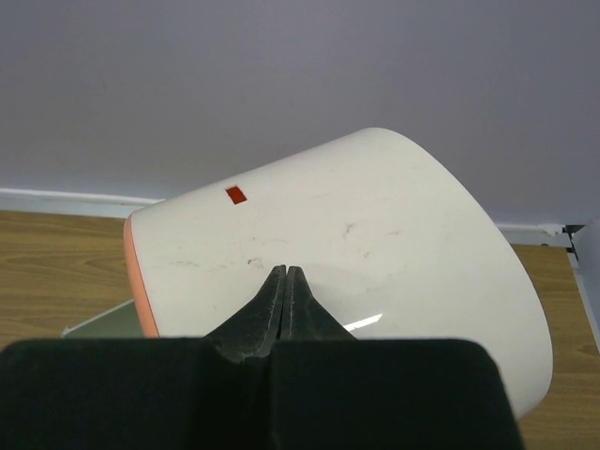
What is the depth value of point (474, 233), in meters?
0.158 m
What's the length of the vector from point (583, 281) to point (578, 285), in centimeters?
1.8 cm
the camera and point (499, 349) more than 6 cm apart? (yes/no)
yes
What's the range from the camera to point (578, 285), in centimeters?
44.2 cm
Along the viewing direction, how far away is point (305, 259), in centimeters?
16.0 cm
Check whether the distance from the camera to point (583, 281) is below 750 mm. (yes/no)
yes
